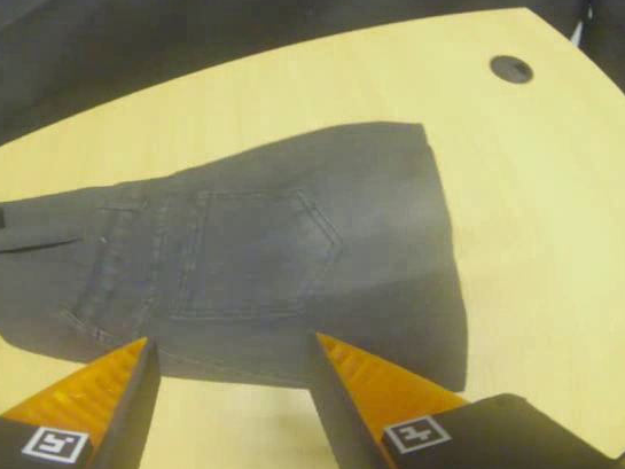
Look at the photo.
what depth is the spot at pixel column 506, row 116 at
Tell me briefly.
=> It's about 33.3 cm away.
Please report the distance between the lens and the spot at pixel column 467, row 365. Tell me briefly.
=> 23.4 cm or so.
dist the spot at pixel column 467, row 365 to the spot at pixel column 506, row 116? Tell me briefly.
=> I get 27.3 cm.
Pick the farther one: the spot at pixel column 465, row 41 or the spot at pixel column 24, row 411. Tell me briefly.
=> The farther one is the spot at pixel column 465, row 41.
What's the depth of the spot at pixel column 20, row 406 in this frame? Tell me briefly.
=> It's 7.1 cm away.
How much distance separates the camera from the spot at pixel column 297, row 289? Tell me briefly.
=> About 25.5 cm.
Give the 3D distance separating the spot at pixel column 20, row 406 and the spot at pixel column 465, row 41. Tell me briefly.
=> Straight line: 56.6 cm.
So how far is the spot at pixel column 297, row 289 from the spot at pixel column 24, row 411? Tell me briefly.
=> They're about 19.7 cm apart.
